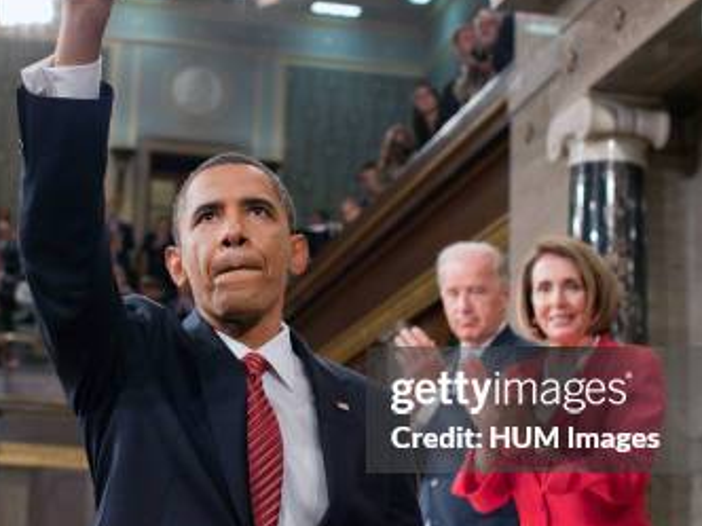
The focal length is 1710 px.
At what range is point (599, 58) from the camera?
6.56 meters

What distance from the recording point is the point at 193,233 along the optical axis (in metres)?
2.11

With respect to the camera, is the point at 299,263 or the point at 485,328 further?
the point at 485,328

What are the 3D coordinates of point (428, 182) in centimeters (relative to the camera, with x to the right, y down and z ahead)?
(42, -44, 936)

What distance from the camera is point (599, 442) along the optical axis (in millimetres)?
2867

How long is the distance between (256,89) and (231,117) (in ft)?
1.40

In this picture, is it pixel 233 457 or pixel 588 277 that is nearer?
pixel 233 457

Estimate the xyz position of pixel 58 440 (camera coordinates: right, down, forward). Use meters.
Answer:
(-2.66, 1.61, 15.44)

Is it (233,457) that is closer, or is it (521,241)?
(233,457)

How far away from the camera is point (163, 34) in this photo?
18791 millimetres

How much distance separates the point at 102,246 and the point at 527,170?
17.9 ft

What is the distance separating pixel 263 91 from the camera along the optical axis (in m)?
19.0

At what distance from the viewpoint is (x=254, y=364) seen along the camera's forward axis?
84.4 inches

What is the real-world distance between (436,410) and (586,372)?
0.32 meters

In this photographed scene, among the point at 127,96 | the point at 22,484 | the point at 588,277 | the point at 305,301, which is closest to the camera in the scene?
the point at 588,277

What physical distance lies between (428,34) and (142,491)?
17.4 metres

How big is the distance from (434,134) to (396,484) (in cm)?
815

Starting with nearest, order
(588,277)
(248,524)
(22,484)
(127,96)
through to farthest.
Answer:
(248,524), (588,277), (22,484), (127,96)

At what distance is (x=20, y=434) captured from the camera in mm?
15386

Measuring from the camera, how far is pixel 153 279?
15.5 meters

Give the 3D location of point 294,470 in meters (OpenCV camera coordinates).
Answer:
(-0.07, 0.25, 2.10)

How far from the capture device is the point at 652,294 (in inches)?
261

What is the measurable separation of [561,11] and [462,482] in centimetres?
388
